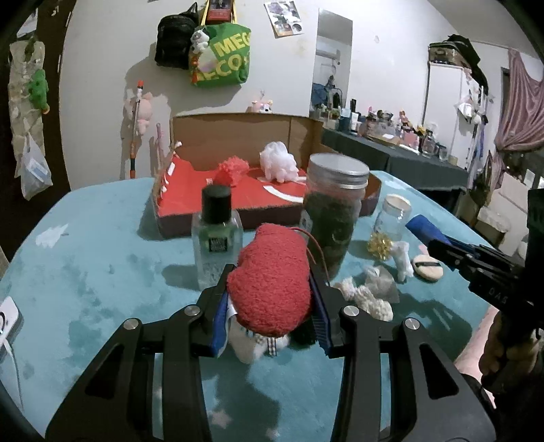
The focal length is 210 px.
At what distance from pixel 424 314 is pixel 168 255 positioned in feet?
1.027

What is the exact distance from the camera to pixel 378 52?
1.107 metres

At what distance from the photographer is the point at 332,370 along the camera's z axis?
0.131 meters

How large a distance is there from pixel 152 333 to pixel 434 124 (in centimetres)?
232.5

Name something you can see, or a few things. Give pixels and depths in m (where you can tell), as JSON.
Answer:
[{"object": "cardboard box", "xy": [238, 200], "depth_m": 0.354}, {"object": "red mesh puff", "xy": [231, 170]}, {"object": "green bottle", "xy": [218, 238], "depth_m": 0.168}, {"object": "powder puff", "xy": [427, 267], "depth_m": 0.225}, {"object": "white mesh puff", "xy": [279, 163]}, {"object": "fuzzy red plush toy", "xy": [269, 292], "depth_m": 0.087}]

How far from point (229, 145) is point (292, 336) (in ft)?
1.393

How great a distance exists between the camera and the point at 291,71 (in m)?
1.090

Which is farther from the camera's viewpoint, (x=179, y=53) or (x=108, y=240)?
(x=179, y=53)

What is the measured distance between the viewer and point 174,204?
11.29 inches

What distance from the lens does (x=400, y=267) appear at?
0.712 ft

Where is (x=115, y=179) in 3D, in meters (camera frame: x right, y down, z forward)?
(-1.015, -0.250, 1.094)

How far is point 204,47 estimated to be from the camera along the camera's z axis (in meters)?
0.743

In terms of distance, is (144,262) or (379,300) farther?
(144,262)

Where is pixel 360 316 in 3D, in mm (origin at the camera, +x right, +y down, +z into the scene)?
(34, 38, 68)

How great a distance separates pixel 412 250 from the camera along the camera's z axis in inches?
10.87

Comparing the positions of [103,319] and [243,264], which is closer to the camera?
[243,264]

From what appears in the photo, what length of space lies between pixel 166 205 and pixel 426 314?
0.365m

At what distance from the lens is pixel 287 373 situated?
0.130 meters
